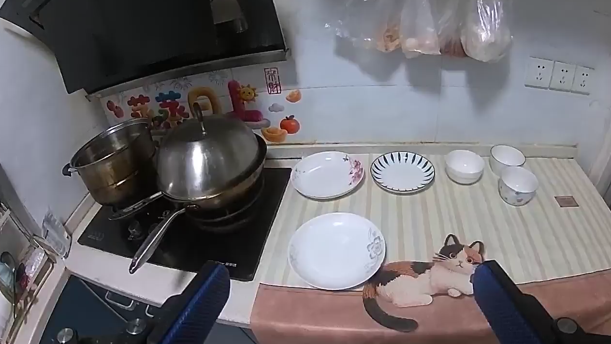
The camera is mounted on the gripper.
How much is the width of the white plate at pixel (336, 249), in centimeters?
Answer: 20.6 centimeters
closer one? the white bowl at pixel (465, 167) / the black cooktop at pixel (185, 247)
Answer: The black cooktop
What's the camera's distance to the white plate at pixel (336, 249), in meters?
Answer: 0.629 meters
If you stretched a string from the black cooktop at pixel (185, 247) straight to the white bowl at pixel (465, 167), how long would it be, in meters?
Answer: 0.759 meters
